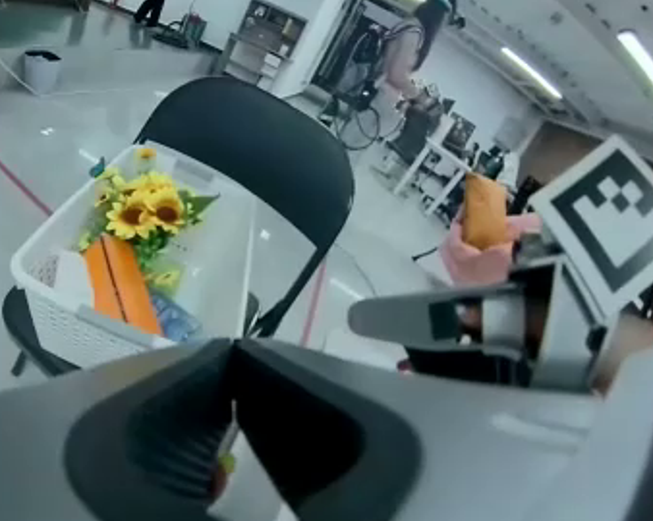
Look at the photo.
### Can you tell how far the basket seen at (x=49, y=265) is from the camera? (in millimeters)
About 250 mm.

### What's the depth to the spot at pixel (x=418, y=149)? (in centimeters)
About 328.1 cm.

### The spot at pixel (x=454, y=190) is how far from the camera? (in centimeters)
About 357.8 cm.

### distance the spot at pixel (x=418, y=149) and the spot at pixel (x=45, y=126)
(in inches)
About 138.1 in.

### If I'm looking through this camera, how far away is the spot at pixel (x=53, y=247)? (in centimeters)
About 24.6 cm.

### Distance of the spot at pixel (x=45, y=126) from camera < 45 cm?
No.

